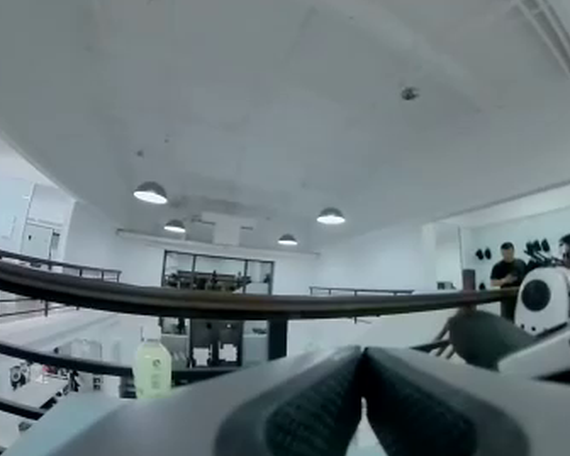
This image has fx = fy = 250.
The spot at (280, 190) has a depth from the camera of 256.7 in.
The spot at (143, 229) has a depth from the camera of 294.4 in.
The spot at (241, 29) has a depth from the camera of 99.4 in.
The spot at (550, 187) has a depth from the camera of 78.3 in.
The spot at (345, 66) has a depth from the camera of 110.2 in.
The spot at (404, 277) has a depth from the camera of 184.2 in.
